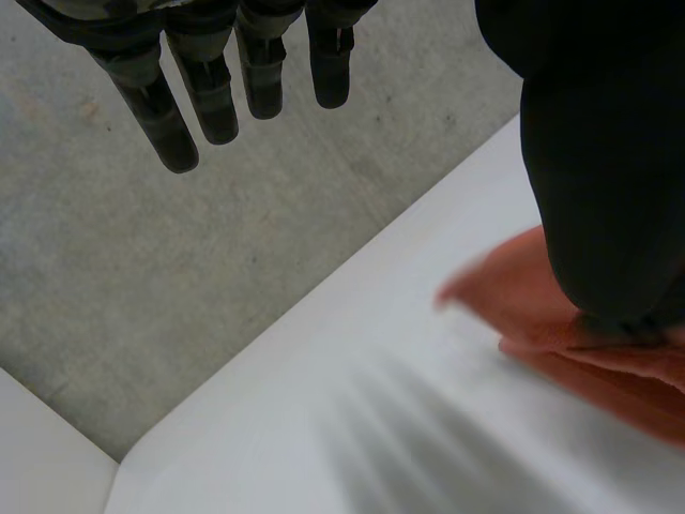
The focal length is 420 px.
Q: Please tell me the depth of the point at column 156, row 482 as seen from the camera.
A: 0.493 m
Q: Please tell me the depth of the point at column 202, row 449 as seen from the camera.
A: 0.489 m
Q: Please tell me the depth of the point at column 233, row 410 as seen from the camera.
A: 0.519 m
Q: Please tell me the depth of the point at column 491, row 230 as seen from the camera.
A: 0.471 m
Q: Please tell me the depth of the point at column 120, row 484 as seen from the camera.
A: 0.559 m
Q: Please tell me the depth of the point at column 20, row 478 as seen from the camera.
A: 0.459 m
